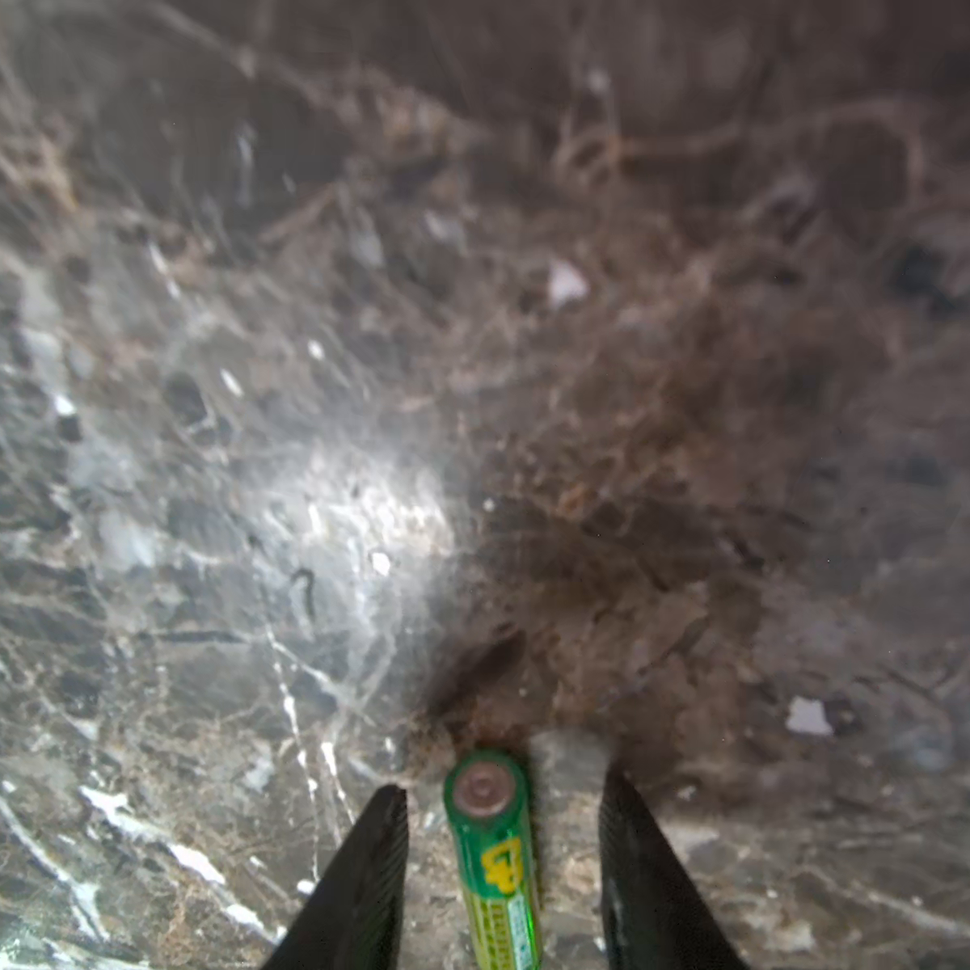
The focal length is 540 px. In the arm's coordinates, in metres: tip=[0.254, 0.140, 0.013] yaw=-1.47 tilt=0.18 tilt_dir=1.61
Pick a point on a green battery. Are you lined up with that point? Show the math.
Green battery: pixel (486, 782)
Spot straight below the gripper: (501, 809)
Offset right in the picture: about -0.002 m
Offset up in the picture: about 0.007 m
Picture right, in the arm's axes = (cos(yaw), sin(yaw)) = (cos(-1.47), sin(-1.47)) = (0.101, -0.995)
Picture up, in the arm's axes = (-sin(yaw), cos(yaw)) = (0.995, 0.101)
Move = offset right * picture right + offset up * picture up = -0.002 * (0.101, -0.995) + 0.007 * (0.995, 0.101) = (0.007, 0.003) m
New position = tip + move = (0.254, 0.140) + (0.007, 0.003) = (0.261, 0.143) m
Length of the move = sqrt(0.007^2 + 0.003^2) = 0.008 m
Lined up (within 0.02 m)? 0.008 < 0.02, so yes
